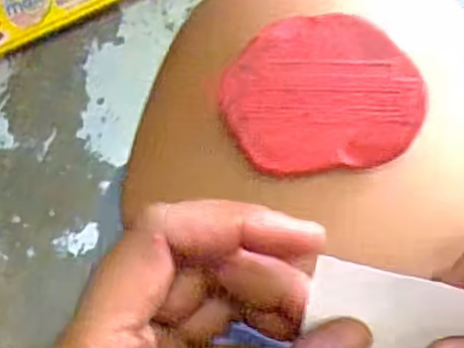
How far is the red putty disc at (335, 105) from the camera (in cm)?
19.7
